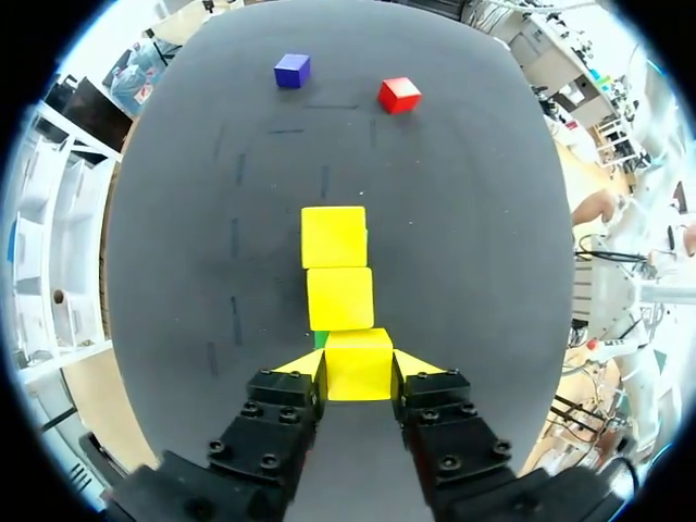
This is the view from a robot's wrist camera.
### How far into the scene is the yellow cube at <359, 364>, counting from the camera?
about 9.8 cm

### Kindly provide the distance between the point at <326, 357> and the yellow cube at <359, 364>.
about 1.5 cm

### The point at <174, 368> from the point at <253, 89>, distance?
about 32.9 cm

